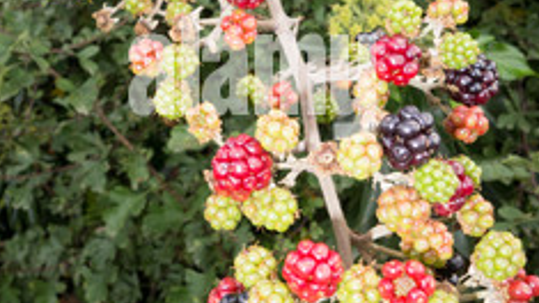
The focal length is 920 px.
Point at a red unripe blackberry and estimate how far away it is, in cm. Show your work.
Location: (241, 168)
Edges: (228, 193), (253, 136)
Size in the image = sqrt((253 - 228)**2 + (193 - 136)**2) = 62 px
True size ~ 1.6 cm
Depth = focal length * true size / size in the image = 920 * 1.6 / 62 = 23.7 cm
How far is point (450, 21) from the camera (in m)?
0.25
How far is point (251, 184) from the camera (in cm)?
23.4
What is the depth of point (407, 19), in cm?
24.1
